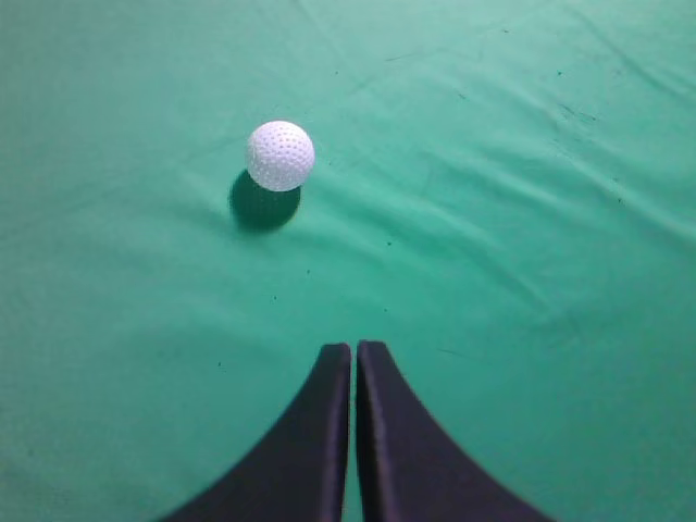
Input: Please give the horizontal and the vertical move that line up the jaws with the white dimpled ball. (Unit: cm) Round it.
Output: 4 cm to the left, 2 cm up
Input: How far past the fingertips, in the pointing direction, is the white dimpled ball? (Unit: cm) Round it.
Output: 19 cm
